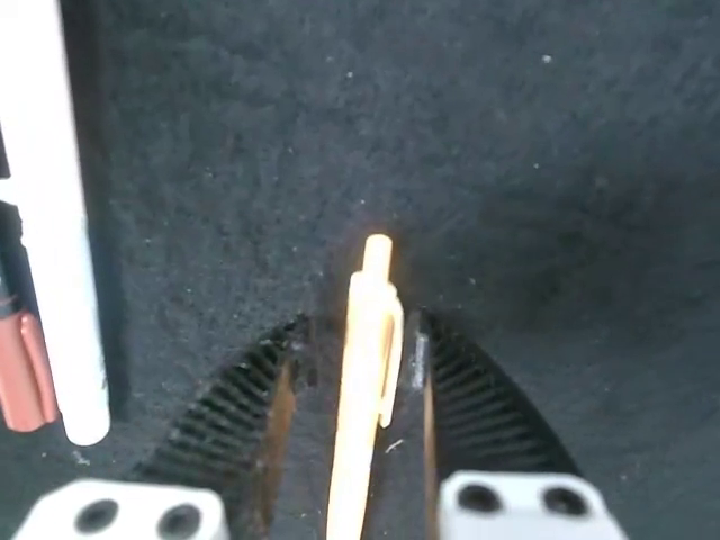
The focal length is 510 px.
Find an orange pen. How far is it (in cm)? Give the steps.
Position in the image: (367, 381)
Edges: (340, 385), (395, 390)
Size in the image = √((395 - 340)² + (390 - 385)²) = 55 px
Real size ≈ 1.4 cm
Distance = focal length × real size / size in the image = 510 × 1.4 / 55 = 13.0 cm
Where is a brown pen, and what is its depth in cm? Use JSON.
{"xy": [18, 372], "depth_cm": 13.0}
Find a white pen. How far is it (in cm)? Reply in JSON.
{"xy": [61, 225], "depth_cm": 10.8}
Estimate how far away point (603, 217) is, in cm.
10.9
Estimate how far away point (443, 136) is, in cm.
10.3
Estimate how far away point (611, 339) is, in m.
0.12
